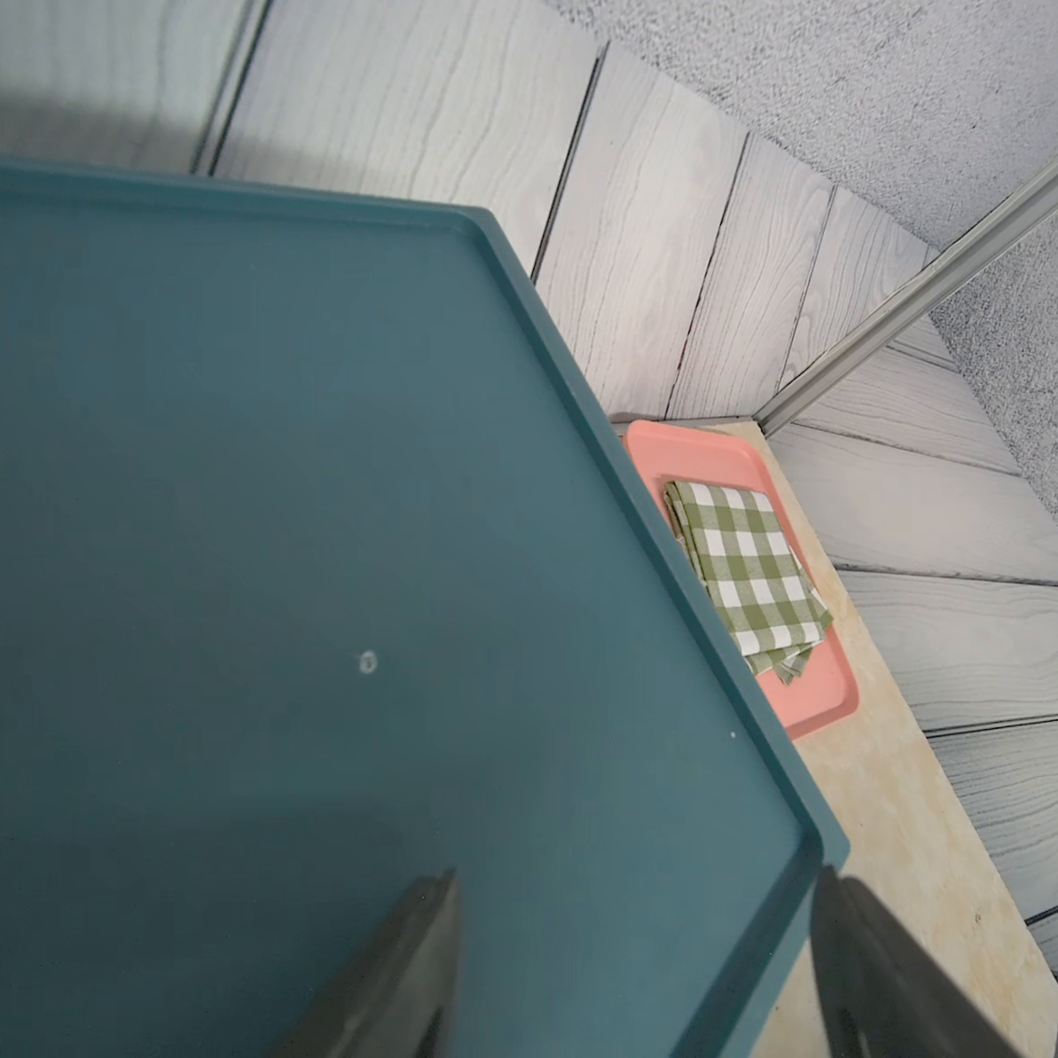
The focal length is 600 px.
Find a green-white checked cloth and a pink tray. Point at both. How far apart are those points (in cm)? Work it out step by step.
Green-white checked cloth: at (773, 612), depth: about 55.1 cm
Pink tray: at (673, 453), depth: about 57.4 cm
Gap in the image plane: about 16.7 cm
Depth gap = 57.4 - 55.1 = 2.3 cm
Total distance = sqrt(gap in the image plane^2 + depth gap^2) = sqrt(16.7^2 + 2.3^2) = 16.9 cm
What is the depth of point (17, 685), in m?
0.088
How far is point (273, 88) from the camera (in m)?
0.218
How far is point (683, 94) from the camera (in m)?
0.318
